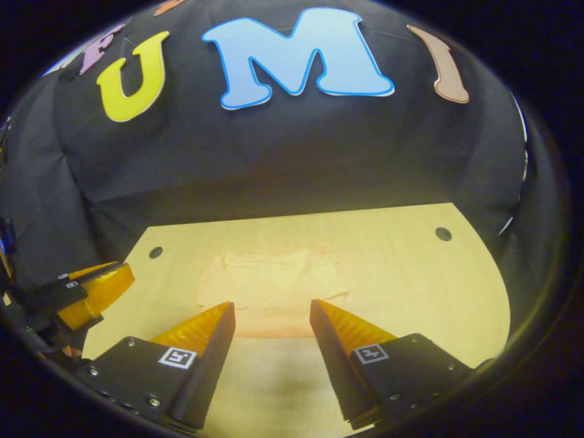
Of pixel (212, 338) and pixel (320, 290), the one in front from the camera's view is pixel (212, 338).
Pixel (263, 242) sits 0.506 metres from the camera.
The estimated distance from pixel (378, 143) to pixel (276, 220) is 0.378 metres.
